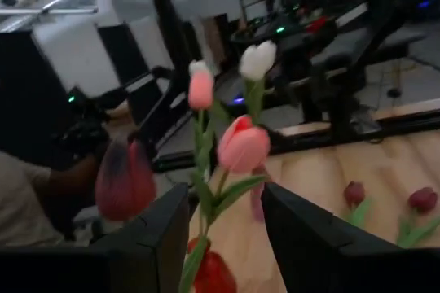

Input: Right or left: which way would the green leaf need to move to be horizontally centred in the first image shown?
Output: left
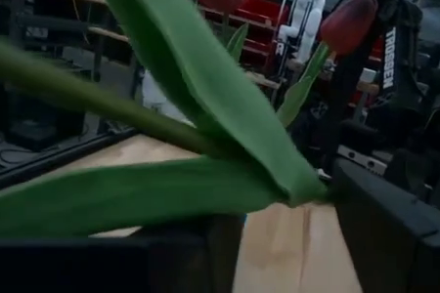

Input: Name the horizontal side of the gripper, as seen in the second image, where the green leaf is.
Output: left
